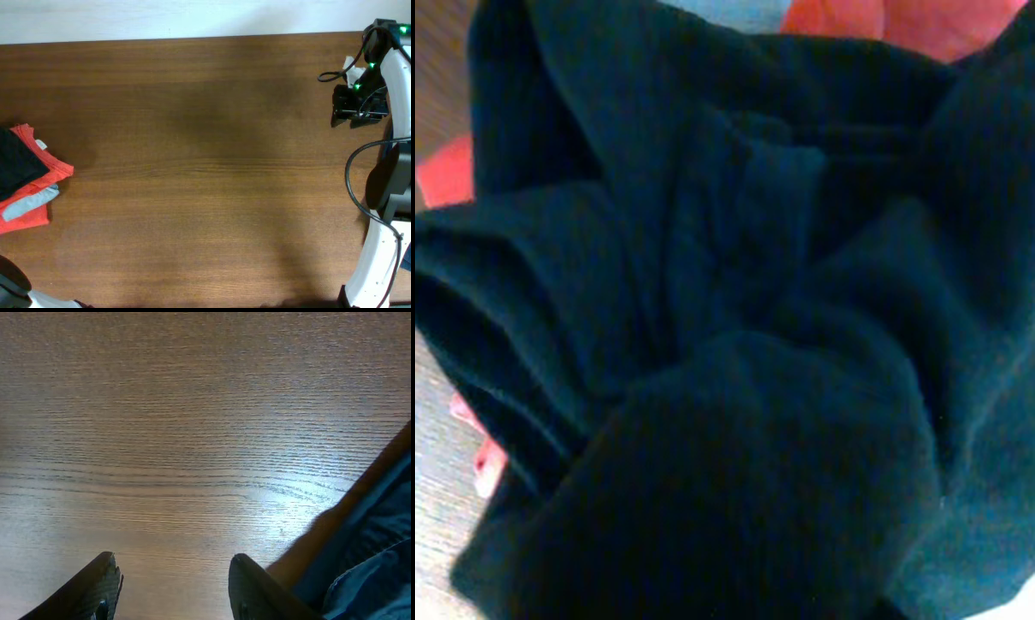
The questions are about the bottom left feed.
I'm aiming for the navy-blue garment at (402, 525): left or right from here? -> That's right.
